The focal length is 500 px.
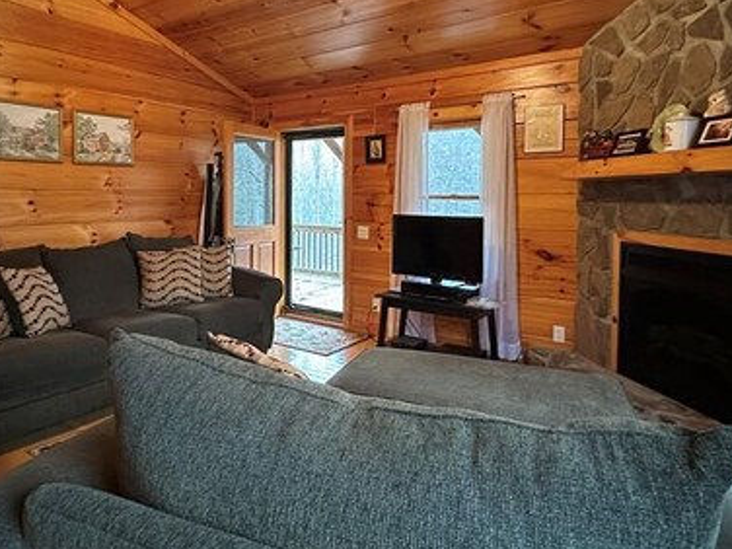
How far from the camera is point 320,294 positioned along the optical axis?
6.10 meters

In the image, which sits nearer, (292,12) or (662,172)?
(662,172)

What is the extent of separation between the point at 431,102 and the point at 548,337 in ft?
6.75

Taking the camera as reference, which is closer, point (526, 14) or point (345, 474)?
point (345, 474)

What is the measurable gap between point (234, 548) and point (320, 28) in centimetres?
377

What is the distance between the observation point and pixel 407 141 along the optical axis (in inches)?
163

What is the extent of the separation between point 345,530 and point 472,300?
10.9ft

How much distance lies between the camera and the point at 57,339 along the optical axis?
2.62 metres

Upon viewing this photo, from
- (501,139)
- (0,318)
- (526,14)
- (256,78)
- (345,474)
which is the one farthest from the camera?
(256,78)

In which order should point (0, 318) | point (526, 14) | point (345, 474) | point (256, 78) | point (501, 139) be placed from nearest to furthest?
point (345, 474), point (0, 318), point (526, 14), point (501, 139), point (256, 78)

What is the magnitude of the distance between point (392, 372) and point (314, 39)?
3.05 m

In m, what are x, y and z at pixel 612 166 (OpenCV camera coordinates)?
(1.39, -0.64, 2.95)

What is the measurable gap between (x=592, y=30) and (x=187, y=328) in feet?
10.8

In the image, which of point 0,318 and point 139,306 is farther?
point 139,306

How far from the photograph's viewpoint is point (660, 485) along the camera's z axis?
23.7 inches

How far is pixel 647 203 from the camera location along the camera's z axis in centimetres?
297

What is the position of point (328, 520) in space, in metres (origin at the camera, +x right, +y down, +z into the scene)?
(-0.05, 0.31, 0.68)

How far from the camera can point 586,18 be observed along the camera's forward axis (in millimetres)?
3157

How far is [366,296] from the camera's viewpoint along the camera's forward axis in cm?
473

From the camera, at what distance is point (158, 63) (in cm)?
407

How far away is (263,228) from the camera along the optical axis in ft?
16.7

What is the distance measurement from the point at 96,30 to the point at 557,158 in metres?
3.70

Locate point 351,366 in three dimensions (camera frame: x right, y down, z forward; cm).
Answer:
(-7, 34, 201)
